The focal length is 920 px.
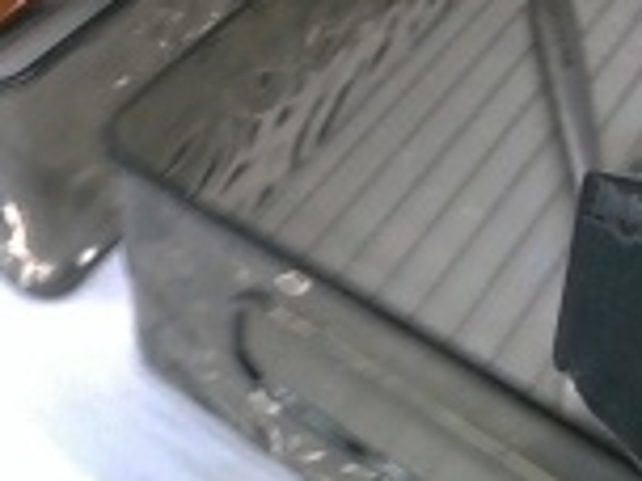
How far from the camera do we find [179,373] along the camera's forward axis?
0.674ft

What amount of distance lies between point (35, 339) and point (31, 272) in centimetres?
1.6

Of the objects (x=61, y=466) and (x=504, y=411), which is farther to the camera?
(x=61, y=466)

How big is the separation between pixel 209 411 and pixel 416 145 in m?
0.100

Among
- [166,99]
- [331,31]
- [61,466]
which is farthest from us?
[331,31]

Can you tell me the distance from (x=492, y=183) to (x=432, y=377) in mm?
123

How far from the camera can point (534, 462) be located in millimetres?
144

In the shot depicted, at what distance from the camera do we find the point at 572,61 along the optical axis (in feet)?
0.948

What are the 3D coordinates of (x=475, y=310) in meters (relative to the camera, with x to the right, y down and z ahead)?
(0.035, 0.016, 0.235)

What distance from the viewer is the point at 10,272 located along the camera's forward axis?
219mm

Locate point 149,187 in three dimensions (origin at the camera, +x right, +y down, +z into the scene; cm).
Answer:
(-3.0, -0.9, 15.7)

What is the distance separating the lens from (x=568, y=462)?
139 mm

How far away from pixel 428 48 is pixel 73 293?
0.135 m

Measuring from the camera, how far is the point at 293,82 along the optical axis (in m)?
0.225

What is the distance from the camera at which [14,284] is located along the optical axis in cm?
22.5

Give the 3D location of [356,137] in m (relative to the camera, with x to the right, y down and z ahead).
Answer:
(0.009, -0.030, 0.265)

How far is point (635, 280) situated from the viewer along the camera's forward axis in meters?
0.095

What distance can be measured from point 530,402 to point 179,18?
0.111 meters

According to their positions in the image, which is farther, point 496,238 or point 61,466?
point 496,238

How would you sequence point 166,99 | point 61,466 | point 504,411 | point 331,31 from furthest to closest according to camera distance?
point 331,31 > point 61,466 > point 166,99 > point 504,411

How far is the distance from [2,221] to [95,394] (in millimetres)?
45

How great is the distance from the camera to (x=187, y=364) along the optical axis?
19.8 cm
